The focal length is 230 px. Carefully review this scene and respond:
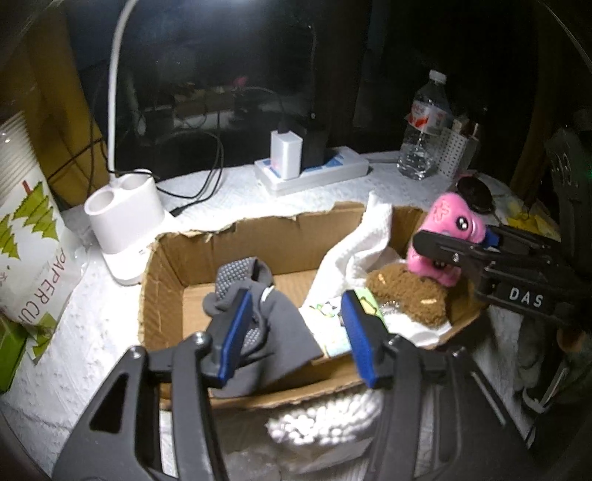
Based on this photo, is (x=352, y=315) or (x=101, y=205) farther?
(x=101, y=205)

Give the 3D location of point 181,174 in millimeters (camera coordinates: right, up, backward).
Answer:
(-179, 102, -320)

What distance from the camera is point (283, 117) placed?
10.89 inches

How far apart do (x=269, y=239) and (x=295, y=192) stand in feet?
0.492

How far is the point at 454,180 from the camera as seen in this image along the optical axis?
1.352ft

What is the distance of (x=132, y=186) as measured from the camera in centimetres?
20.0

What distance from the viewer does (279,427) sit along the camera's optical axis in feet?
0.258

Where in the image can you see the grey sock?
(255, 315)

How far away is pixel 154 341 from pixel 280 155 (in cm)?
25.5

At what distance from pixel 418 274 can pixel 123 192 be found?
29.6 centimetres

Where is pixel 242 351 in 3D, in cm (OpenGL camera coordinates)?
(-3.5, -7.7, -13.9)

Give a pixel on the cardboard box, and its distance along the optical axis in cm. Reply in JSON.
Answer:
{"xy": [167, 266], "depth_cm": 16.3}

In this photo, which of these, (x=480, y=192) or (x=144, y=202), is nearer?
(x=144, y=202)

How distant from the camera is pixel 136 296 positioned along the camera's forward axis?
182mm

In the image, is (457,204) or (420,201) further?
(420,201)

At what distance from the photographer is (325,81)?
355 mm

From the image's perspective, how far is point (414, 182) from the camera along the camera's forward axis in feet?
1.279

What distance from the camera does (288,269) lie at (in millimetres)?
218

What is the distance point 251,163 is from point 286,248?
219mm
